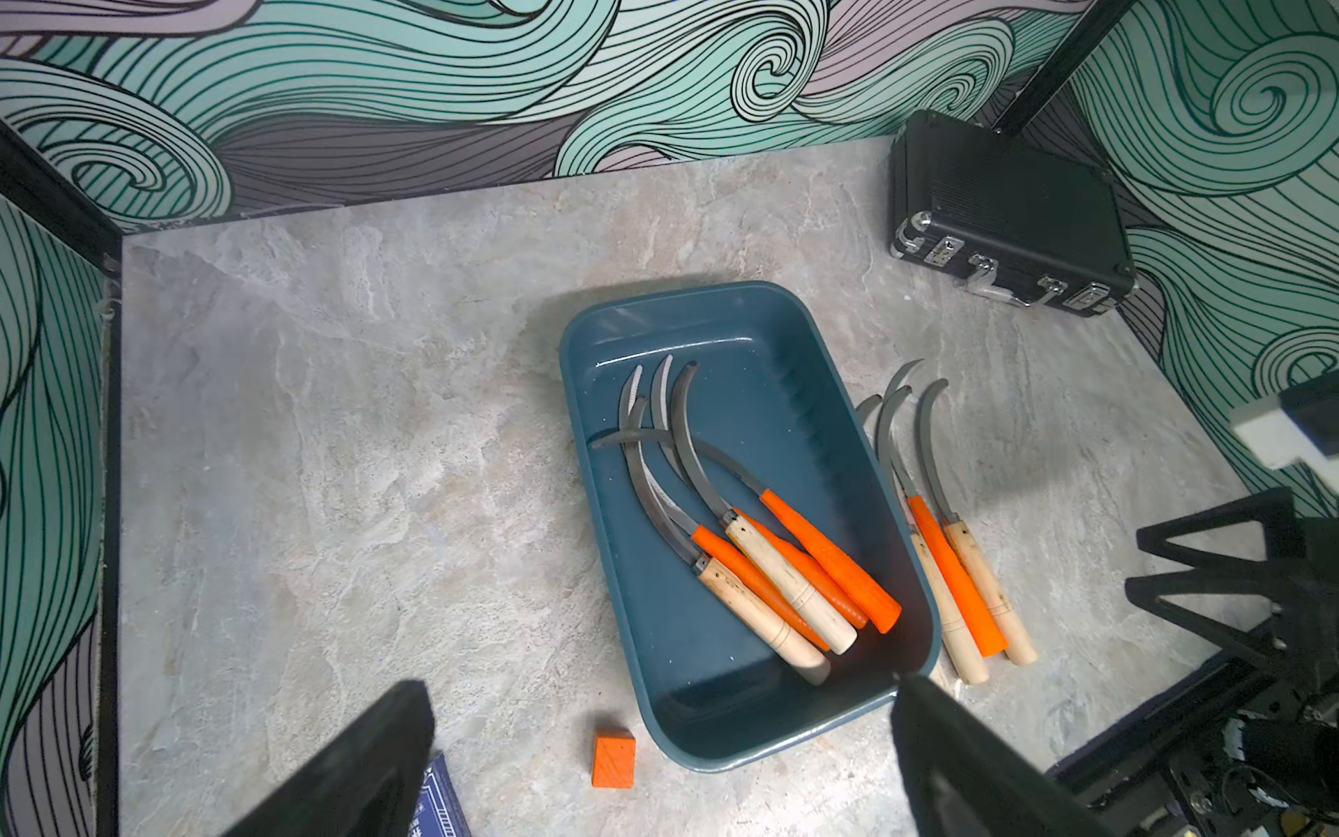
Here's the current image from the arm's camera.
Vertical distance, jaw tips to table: 12.5 inches
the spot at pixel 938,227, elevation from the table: 2.3 inches
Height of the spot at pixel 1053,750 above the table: 0.0 inches
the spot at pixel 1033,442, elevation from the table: 0.0 inches
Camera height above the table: 16.7 inches
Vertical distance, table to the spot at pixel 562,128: 1.8 inches
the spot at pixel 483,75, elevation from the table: 3.9 inches
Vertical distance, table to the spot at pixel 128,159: 1.9 inches
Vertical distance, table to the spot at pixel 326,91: 3.6 inches
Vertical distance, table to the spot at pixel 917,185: 2.2 inches
